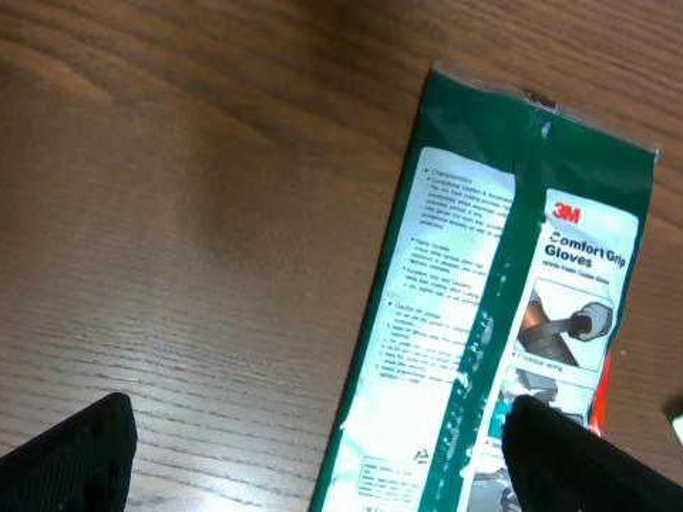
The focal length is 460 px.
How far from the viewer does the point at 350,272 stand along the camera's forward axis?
0.237 m

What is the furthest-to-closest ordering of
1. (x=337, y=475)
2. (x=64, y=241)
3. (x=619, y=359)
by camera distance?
(x=619, y=359), (x=337, y=475), (x=64, y=241)

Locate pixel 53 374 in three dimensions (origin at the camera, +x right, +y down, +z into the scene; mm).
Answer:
(-135, 55, 207)

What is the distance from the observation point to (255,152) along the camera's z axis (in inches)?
8.78

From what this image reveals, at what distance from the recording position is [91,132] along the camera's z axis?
0.675ft

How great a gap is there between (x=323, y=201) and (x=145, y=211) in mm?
85

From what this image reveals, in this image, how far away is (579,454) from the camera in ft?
0.236

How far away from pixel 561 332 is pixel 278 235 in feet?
0.503

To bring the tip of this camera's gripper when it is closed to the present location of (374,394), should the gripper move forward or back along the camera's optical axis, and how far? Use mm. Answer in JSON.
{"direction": "forward", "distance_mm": 139}

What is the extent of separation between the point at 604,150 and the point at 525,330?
108 mm

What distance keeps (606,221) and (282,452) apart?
20.8 centimetres

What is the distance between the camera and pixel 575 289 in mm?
245

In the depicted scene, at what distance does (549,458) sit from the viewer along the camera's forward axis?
0.080 m

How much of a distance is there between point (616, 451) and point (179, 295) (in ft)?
0.621

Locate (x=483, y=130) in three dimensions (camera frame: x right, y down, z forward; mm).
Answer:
(72, -64, 240)

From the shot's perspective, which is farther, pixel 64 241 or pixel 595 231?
pixel 595 231

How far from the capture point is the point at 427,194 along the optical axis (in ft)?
0.764

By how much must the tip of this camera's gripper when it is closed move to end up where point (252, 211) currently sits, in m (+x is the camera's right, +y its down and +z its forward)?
(-0.038, -0.056, 0.129)

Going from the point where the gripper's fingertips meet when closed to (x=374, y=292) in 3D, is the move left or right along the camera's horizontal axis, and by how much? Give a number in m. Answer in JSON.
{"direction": "right", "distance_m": 0.022}

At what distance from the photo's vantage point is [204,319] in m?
0.221

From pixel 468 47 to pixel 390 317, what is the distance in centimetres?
14.8

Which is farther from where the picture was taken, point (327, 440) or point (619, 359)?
point (619, 359)

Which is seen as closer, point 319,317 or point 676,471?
point 319,317

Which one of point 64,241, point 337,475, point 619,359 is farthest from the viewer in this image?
point 619,359

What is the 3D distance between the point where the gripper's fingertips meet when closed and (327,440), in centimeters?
15.6

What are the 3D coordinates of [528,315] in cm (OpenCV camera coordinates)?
(9.5, 3.0, 24.1)

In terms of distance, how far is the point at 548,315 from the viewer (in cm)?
24.2
